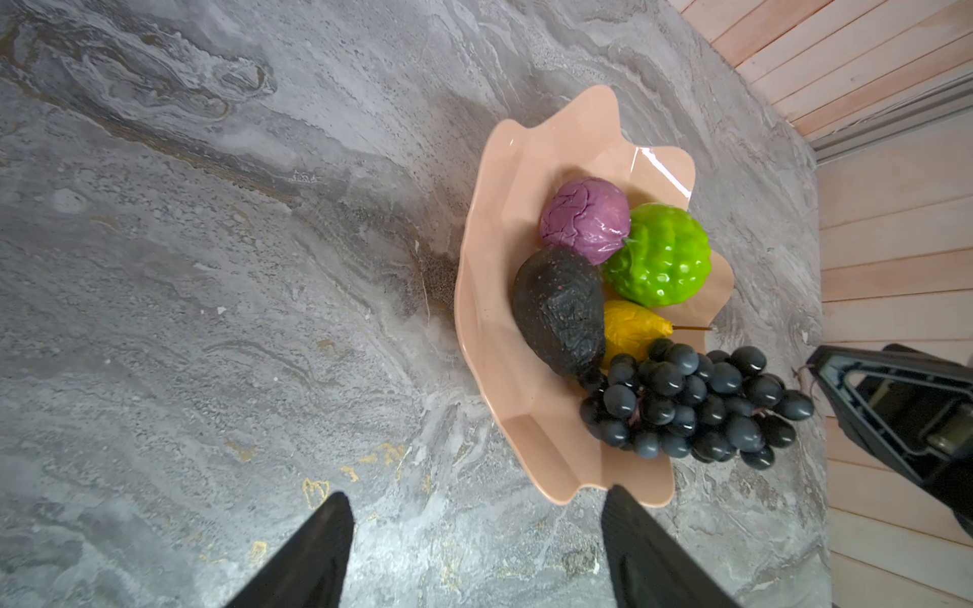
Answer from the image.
Q1. What displacement of the yellow fruit seen at column 633, row 326, in camera-frame left/right, up/down and forward/back, would make it coincide with the avocado seen at column 559, row 298?
A1. 0.059 m to the left, 0.017 m up, 0.028 m back

Q2. Can you confirm whether the avocado seen at column 559, row 298 is narrower than 0.08 m? Reply YES or NO.
A2. YES

Q3. Express, in the camera's frame, the shift needed to bring the bumpy green fruit seen at column 657, row 271 to the location of the avocado seen at column 559, row 298: left/right, up/down, forward/back.
A3. 0.073 m to the left, 0.018 m down, 0.024 m back

Q4. Using the wrist camera's axes, express the position of the peach fruit bowl seen at column 532, row 159 relative to the avocado seen at column 559, row 298 as left/right, up/down and forward/back distances.
A4. 0.014 m to the left, 0.085 m up, 0.012 m forward

